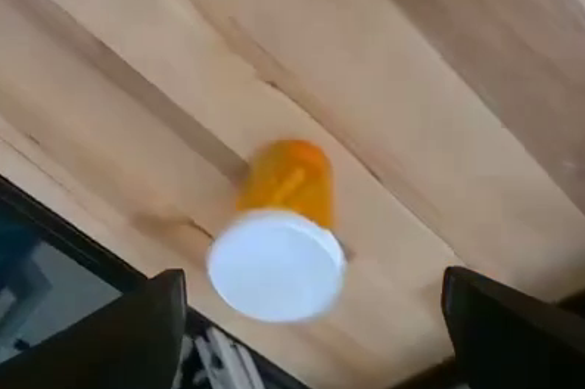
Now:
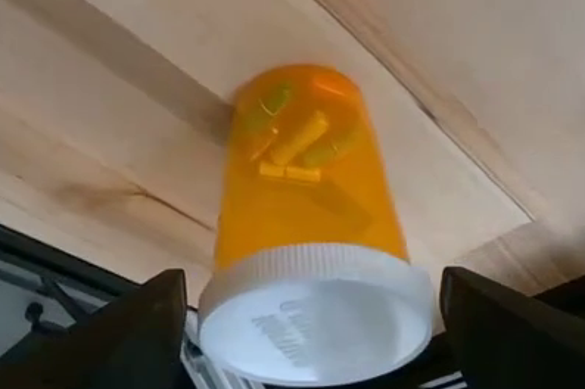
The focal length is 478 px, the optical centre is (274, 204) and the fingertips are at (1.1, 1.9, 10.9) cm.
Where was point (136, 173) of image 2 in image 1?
[187, 208]
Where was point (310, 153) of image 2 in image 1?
[293, 196]
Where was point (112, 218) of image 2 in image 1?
[170, 242]
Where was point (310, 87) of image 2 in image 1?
[293, 153]
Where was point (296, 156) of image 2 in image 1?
[285, 198]
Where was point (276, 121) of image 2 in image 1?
[274, 173]
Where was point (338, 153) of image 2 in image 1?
[308, 194]
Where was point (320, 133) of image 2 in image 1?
[299, 182]
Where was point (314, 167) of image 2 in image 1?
[295, 204]
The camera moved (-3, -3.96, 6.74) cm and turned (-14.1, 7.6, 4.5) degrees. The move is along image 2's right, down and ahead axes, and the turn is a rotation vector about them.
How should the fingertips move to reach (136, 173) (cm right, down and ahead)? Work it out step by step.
Same point in image 1: (187, 208)
Lens distortion: small
Without the rotation = (187, 208) rotated by (14.1, -7.6, -4.5) degrees = (112, 96)
Shift in y = 96 - 173 = -77 px
Pixels from centre = 96 - 204 = -108 px
Depth = (focal length · move down - pixels from centre · move ahead) / shift = (478 · (-3.96) - (-108) · 6.74) / (-77) = (-1892.88 - (-727.92)) / (-77) = -1164.96 / (-77) = 15.1 cm
Right of the camera = (x - centre x) · depth / focal length = (136 - 274) · 15.1 / 478 = -4.4 cm
Down from the camera = (y - centre y) · depth / focal length = (173 - 204) · 15.1 / 478 = -1.0 cm
Offset = (right, down, depth) - fingertips = (-4.4, -1.0, 15.1) - (1.1, 1.9, 10.9) = (-5.5, -2.9, 4.2) cm
If I closed now, would that point be between the fingertips? no
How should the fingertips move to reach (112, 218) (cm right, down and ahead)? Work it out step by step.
Same point in image 1: (170, 242)
Lens distortion: small
Without the rotation = (170, 242) rotated by (14.1, -7.6, -4.5) degrees = (98, 134)
Shift in y = 134 - 218 = -84 px
Pixels from centre = 134 - 204 = -70 px
Depth = (focal length · move down - pixels from centre · move ahead) / shift = (478 · (-3.96) - (-70) · 6.74) / (-84) = (-1892.88 - (-471.8)) / (-84) = -1421.08 / (-84) = 16.9 cm
Right of the camera = (x - centre x) · depth / focal length = (112 - 274) · 16.9 / 478 = -5.7 cm
Down from the camera = (y - centre y) · depth / focal length = (218 - 204) · 16.9 / 478 = 0.5 cm
Offset = (right, down, depth) - fingertips = (-5.7, 0.5, 16.9) - (1.1, 1.9, 10.9) = (-6.8, -1.4, 6.0) cm
If I closed now, would that point be between the fingertips? no
